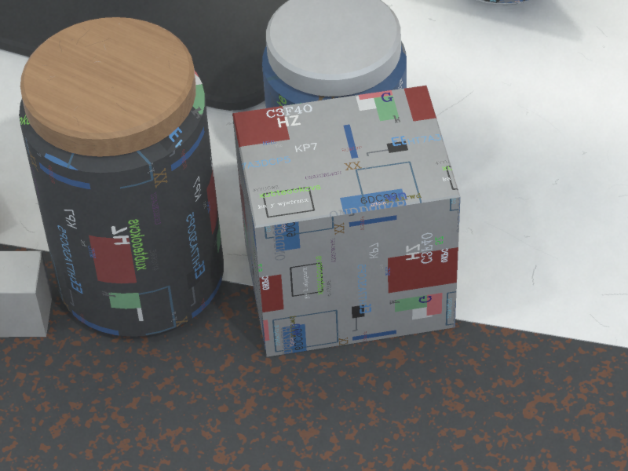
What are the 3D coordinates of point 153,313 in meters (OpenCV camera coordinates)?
(-0.079, 0.038, 0.871)

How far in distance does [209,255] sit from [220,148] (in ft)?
0.376

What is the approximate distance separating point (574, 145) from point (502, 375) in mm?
161

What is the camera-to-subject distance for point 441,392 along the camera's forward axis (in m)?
0.862

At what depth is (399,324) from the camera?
0.877 meters

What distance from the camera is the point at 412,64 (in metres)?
1.012

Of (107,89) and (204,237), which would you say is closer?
(107,89)

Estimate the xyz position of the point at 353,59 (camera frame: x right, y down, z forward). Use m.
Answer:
(0.019, -0.086, 0.859)

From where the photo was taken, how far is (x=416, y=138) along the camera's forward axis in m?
0.836

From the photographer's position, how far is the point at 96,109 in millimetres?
790

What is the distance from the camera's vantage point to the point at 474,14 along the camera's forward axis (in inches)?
40.84

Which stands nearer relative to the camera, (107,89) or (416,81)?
(107,89)

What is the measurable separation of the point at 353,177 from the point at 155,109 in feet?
0.325

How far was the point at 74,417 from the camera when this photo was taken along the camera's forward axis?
2.823 ft

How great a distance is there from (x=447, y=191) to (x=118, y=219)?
152 millimetres

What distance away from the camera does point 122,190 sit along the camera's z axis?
0.801 metres

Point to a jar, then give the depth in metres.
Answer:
[123,174], 0.794 metres
